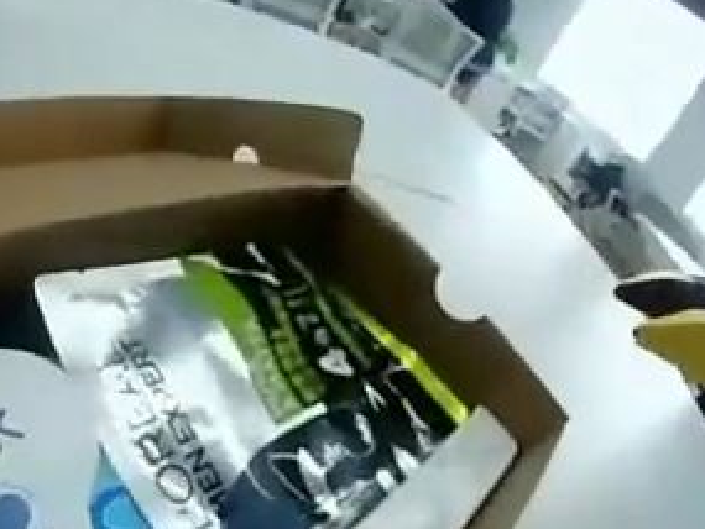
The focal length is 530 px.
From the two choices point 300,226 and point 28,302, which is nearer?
point 28,302

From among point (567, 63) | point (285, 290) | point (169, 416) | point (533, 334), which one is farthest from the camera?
point (567, 63)

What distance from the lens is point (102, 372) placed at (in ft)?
0.44

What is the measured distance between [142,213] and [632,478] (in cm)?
45.6

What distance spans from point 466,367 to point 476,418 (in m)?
0.03

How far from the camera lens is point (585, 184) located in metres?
4.50

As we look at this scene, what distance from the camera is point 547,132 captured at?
4738mm

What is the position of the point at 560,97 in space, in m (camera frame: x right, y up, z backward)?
(2.139, 1.700, -4.805)

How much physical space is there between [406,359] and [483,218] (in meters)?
0.42

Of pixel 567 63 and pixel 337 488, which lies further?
pixel 567 63

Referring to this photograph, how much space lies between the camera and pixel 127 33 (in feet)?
1.78

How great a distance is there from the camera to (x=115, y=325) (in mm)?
149

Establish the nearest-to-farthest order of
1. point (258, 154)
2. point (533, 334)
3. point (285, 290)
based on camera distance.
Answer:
point (285, 290) < point (258, 154) < point (533, 334)

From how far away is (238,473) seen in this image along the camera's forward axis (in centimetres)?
14.8

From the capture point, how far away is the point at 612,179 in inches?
170.44

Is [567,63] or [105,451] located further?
[567,63]

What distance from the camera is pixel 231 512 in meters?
0.14

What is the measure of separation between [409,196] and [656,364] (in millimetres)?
467

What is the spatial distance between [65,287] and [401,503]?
129 mm

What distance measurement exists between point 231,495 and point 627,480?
1.318 ft

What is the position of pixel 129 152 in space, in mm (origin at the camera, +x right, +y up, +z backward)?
(-137, 76, -309)

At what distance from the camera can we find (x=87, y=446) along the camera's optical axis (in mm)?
115

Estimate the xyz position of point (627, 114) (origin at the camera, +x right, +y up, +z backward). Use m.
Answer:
(2.903, 1.620, -4.759)
